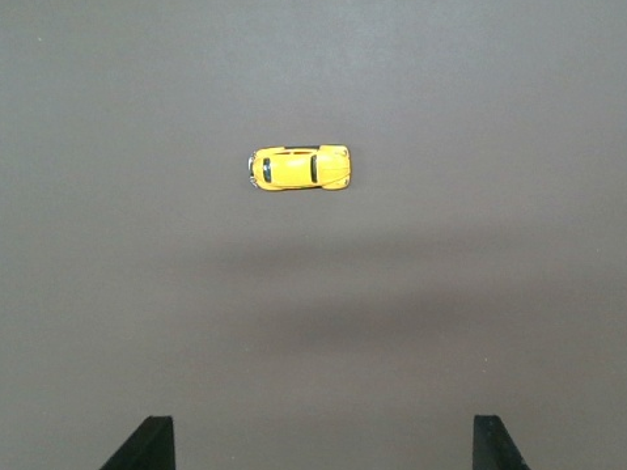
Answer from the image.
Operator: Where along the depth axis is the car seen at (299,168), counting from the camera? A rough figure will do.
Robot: The car seen at (299,168) sits about 54 centimetres away.
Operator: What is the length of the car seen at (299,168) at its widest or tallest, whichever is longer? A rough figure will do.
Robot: Somewhere around 11 centimetres.
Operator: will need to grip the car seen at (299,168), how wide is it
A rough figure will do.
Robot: 4 centimetres, roughly.
